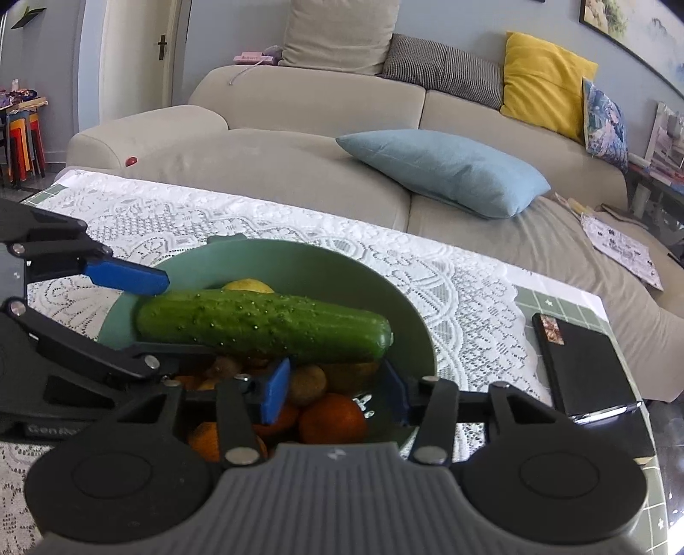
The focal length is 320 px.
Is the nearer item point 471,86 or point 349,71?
point 471,86

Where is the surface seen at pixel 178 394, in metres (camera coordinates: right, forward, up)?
(-0.045, 0.078, -0.030)

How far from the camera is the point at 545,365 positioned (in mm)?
286

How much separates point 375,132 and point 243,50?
1.03m

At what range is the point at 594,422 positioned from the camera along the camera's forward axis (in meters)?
0.21

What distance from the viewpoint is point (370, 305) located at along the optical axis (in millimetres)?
228

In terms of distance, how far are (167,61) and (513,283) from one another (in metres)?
3.19

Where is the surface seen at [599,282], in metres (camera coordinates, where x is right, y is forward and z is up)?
(0.550, 0.506, 0.011)

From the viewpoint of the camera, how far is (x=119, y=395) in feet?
0.29

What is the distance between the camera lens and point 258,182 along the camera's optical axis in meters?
0.58

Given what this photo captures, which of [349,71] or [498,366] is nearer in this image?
[498,366]

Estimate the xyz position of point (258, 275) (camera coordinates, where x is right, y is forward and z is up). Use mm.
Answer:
(-62, 248, 10)

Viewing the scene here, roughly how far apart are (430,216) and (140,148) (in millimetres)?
817

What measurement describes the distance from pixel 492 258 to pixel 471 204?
0.514ft

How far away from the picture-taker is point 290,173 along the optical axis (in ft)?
2.07

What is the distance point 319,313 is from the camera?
0.17 metres

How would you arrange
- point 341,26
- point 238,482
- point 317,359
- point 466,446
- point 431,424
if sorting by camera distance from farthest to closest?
point 341,26 > point 466,446 > point 317,359 > point 431,424 > point 238,482

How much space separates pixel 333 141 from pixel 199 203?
584 millimetres

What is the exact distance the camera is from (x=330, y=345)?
166 millimetres

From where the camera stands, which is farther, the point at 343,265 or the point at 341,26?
the point at 341,26

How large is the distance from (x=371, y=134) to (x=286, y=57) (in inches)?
30.24

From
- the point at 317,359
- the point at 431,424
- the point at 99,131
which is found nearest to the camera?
the point at 431,424

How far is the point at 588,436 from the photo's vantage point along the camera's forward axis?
50 millimetres
